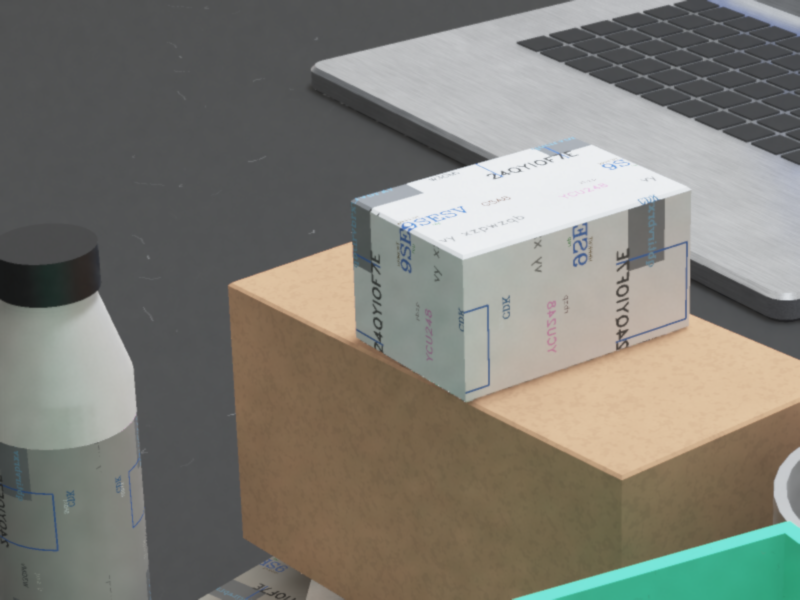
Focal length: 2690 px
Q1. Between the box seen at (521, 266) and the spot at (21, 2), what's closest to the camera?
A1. the box seen at (521, 266)

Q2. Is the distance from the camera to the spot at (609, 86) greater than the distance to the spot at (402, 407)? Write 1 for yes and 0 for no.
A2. 1

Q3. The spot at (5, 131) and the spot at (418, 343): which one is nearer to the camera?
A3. the spot at (418, 343)

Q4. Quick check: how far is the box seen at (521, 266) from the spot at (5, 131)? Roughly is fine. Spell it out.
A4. fifty-seven centimetres

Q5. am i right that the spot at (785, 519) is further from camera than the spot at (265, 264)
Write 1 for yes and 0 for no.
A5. 0

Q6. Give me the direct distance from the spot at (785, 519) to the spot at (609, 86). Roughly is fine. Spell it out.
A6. sixty centimetres

